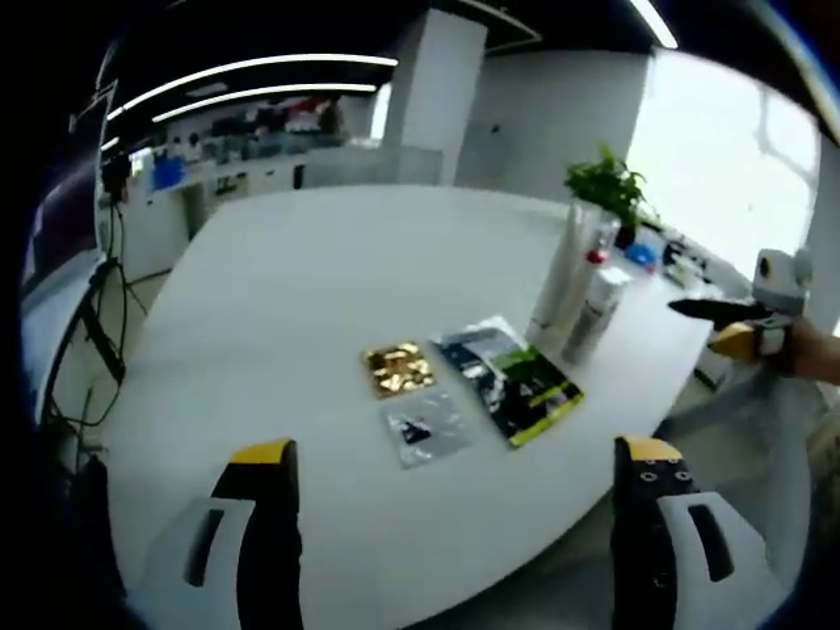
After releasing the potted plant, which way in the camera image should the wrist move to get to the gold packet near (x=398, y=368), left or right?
left
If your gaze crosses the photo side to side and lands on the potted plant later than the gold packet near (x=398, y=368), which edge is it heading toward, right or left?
right
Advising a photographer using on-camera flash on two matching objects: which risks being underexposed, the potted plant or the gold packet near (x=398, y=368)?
the potted plant
